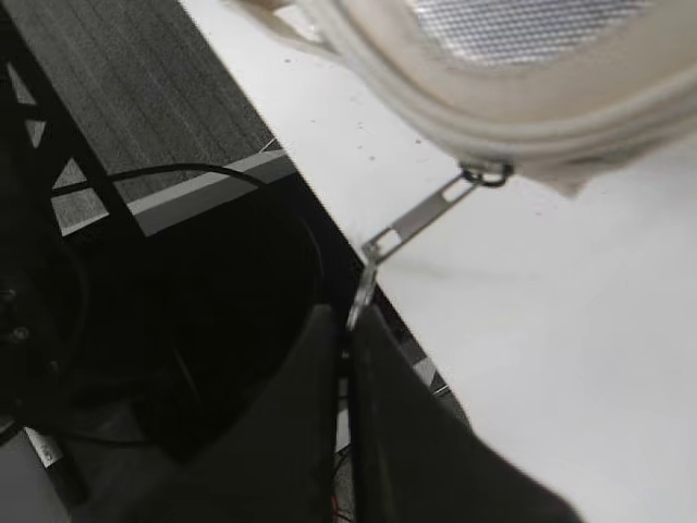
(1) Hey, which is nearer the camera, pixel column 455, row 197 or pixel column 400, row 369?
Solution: Depth-wise, of pixel column 455, row 197 and pixel column 400, row 369, the nearer is pixel column 400, row 369.
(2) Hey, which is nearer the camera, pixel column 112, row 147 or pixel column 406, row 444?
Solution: Depth-wise, of pixel column 112, row 147 and pixel column 406, row 444, the nearer is pixel column 406, row 444.
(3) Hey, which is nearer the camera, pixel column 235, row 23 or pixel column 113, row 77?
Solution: Depth-wise, of pixel column 235, row 23 and pixel column 113, row 77, the nearer is pixel column 235, row 23.
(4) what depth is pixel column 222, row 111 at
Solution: The camera's distance to pixel column 222, row 111 comes out to 40.4 inches.
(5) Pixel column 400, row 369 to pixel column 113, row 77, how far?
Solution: The segment joining pixel column 400, row 369 and pixel column 113, row 77 has a length of 48.4 inches.
